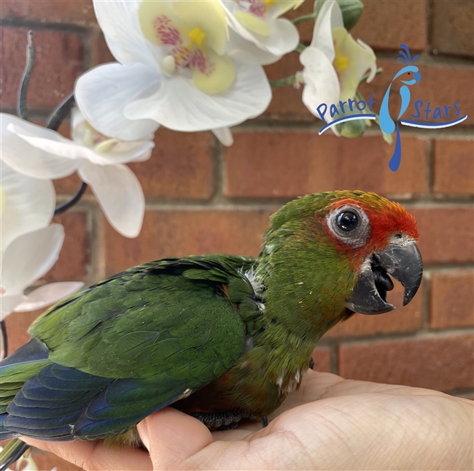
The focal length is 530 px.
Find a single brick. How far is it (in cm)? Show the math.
Position in the image: (319, 164)
Opposite edges: (226, 163), (426, 167)
Apparent span = sqrt((426 - 226)^2 + (167 - 163)^2) = 200 px
Actual span ≈ 21.5 cm
Distance = focal length * actual span / apparent span = 530 * 21.5 / 200 = 57.0 cm
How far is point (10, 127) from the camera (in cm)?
37.2
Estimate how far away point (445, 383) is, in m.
0.63
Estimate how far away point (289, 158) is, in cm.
57.1
